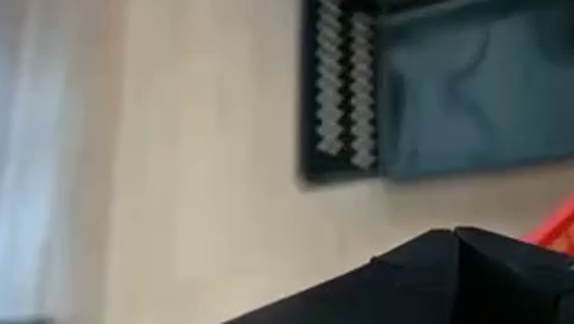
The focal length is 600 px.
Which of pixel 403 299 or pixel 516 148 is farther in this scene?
pixel 516 148

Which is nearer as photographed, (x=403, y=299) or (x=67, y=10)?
(x=403, y=299)

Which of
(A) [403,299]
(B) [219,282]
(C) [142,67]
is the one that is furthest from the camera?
(C) [142,67]

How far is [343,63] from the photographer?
0.920 feet

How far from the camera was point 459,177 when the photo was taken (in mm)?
259

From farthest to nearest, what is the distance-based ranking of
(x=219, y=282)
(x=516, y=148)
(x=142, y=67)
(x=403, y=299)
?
(x=142, y=67) → (x=219, y=282) → (x=516, y=148) → (x=403, y=299)

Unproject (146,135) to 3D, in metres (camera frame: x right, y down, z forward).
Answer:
(-0.077, -0.015, 0.356)

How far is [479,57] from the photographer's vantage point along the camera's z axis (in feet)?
0.886

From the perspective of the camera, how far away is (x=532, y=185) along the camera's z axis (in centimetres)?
24.2

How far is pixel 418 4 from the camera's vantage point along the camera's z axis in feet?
0.969

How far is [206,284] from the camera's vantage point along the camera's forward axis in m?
0.304

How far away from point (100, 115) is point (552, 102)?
26.2 centimetres

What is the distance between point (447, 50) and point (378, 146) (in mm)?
58

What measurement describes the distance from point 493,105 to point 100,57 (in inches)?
9.94

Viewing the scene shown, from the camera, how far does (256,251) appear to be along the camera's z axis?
29.6 centimetres

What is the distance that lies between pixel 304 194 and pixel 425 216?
0.207 feet

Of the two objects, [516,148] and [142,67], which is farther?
[142,67]

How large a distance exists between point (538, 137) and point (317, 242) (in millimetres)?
112

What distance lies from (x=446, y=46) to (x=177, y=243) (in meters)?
0.169

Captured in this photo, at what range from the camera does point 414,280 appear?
66 millimetres

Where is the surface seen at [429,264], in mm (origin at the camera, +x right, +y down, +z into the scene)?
(17, 13, 71)

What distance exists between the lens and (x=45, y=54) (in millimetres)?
426

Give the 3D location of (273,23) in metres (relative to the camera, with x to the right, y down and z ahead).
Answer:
(-0.006, -0.077, 0.339)
